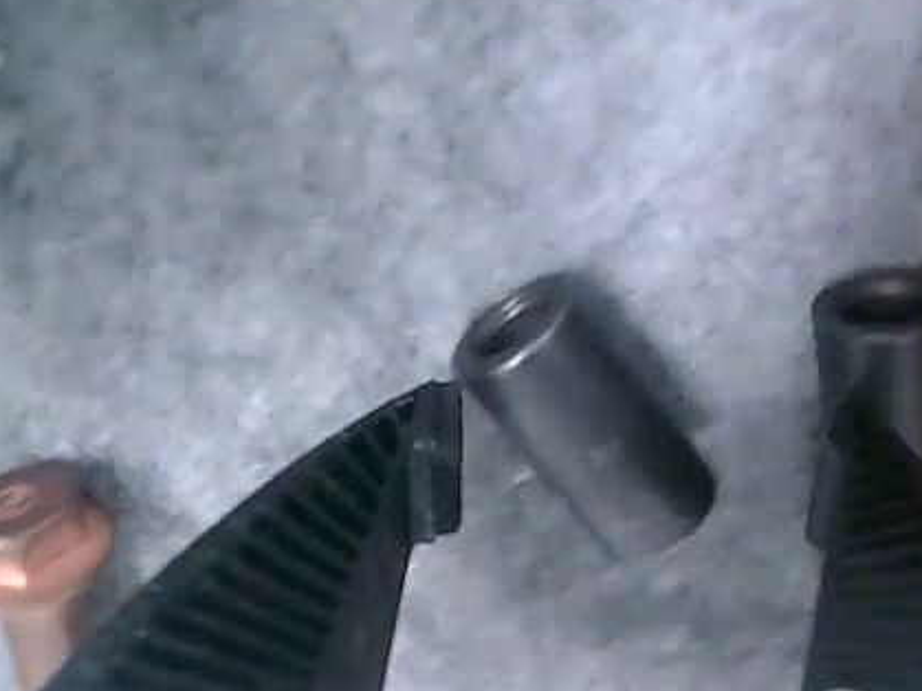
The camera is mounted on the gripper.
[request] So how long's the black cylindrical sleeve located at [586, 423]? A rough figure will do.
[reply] It measures roughly 4 cm.
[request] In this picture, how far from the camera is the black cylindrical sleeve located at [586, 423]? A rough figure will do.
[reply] Roughly 12 cm from the viewpoint.
